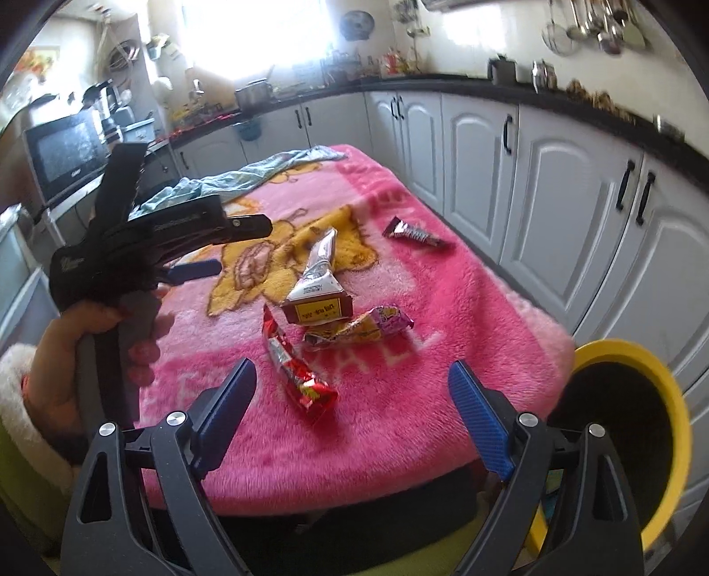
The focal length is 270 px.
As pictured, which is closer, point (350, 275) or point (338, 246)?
point (350, 275)

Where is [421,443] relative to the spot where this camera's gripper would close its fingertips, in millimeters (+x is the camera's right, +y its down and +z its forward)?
(43, 61, 21)

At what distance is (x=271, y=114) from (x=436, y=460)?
1.77 m

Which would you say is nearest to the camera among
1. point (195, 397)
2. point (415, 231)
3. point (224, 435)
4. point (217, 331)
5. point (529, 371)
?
point (224, 435)

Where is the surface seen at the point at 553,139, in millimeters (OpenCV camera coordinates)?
(510, -385, 466)

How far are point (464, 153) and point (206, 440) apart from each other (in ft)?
3.53

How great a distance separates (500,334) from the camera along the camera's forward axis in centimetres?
19.9

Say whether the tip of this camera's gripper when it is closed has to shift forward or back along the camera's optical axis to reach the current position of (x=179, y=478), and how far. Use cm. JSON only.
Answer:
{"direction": "back", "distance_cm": 8.3}

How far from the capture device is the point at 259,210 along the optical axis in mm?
452

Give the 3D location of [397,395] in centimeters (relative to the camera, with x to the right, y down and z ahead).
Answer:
(3.2, 7.4, 18.2)

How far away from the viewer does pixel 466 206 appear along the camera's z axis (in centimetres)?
99.7

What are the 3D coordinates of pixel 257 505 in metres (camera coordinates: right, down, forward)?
(-0.065, 0.148, 0.135)

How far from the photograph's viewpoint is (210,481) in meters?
0.14

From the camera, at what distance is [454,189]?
1.03 metres

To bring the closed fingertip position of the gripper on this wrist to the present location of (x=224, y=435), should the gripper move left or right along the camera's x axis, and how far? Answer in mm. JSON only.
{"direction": "left", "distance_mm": 46}

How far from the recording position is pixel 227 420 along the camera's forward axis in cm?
8.4

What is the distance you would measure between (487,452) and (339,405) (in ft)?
0.42

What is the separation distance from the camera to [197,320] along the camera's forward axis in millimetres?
269

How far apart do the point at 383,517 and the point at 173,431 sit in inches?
6.77

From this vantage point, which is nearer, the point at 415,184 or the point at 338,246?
the point at 338,246

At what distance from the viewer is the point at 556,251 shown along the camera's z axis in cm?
61.6

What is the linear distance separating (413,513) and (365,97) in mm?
1907

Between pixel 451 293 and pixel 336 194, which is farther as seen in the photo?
pixel 336 194

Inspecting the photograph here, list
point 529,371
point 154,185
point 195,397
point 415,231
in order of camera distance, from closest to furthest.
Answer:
point 529,371 < point 195,397 < point 415,231 < point 154,185

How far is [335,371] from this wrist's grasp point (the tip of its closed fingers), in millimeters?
81

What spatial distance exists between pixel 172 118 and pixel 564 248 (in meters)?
2.45

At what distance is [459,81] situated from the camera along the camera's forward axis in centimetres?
67.7
